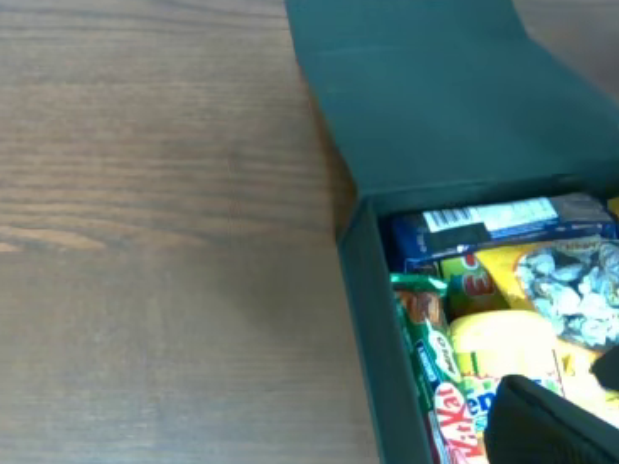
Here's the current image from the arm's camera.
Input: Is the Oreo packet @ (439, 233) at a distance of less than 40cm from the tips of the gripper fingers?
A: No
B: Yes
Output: B: Yes
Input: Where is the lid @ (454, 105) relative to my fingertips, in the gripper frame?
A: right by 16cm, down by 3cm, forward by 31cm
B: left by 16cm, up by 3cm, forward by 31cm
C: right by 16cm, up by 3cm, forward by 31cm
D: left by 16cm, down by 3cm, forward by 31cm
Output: A: right by 16cm, down by 3cm, forward by 31cm
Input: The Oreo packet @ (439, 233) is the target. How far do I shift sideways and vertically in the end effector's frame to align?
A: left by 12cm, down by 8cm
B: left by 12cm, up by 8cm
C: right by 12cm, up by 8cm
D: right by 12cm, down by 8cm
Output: D: right by 12cm, down by 8cm
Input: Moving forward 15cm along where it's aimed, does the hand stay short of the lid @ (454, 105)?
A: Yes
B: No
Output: A: Yes
